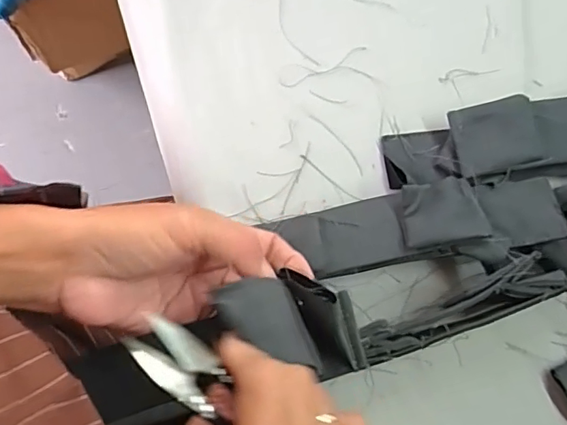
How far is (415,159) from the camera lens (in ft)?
1.16

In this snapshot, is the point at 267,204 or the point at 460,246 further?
the point at 267,204

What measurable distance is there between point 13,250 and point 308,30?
0.815 ft

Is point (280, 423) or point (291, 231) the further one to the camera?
point (291, 231)

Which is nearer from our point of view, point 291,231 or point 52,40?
point 291,231

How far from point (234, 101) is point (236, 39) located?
0.156 ft

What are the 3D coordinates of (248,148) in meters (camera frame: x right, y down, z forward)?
(-0.024, -0.045, 0.361)

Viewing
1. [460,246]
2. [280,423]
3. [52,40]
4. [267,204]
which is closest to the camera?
[280,423]

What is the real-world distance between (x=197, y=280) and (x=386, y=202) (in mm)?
129

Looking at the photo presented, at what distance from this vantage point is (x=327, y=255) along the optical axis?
1.052 ft

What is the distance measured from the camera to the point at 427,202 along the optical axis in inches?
12.68

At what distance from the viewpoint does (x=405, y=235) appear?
12.42 inches

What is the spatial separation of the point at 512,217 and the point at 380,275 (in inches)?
3.55

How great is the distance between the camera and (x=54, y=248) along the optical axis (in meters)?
0.25

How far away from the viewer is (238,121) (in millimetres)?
366

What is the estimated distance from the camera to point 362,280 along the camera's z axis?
1.115ft

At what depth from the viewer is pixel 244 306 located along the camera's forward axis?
0.773 feet

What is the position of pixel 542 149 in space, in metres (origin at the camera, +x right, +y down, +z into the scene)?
(0.168, -0.041, 0.337)

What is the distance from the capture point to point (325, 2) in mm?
387

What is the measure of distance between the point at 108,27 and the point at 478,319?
88.1 cm

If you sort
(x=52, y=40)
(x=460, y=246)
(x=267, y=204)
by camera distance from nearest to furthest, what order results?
(x=460, y=246)
(x=267, y=204)
(x=52, y=40)

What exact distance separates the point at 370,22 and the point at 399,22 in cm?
2.2

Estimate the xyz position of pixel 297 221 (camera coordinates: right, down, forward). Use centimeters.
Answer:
(0.9, 0.6, 33.7)
